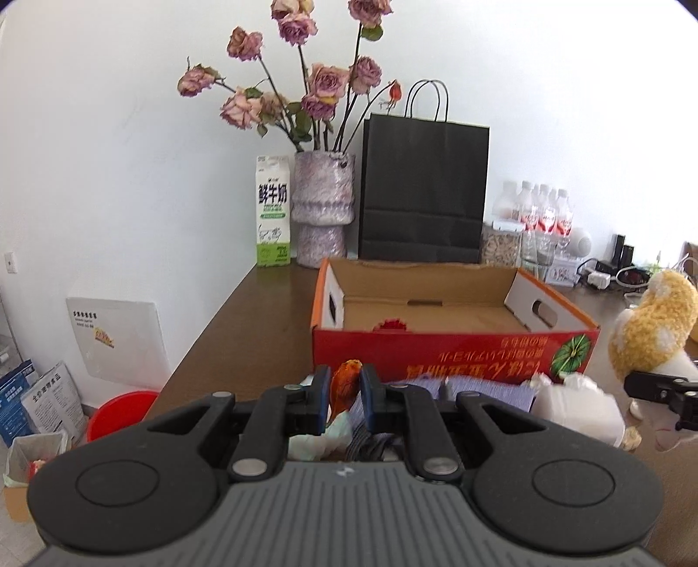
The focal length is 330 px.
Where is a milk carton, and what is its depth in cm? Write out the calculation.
Location: (272, 168)
Edge pixels: (256, 211), (290, 211)
Size in pixels = 290 - 256 = 34 px
Real size ~ 7.0 cm
Distance = focal length * real size / size in pixels = 330 * 7.0 / 34 = 67.9 cm
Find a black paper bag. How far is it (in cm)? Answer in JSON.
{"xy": [422, 170], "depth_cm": 61.3}
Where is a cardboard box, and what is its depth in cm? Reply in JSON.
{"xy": [483, 322], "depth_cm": 46.7}
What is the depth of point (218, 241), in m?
0.77
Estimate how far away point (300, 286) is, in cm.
58.1
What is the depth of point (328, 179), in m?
0.60
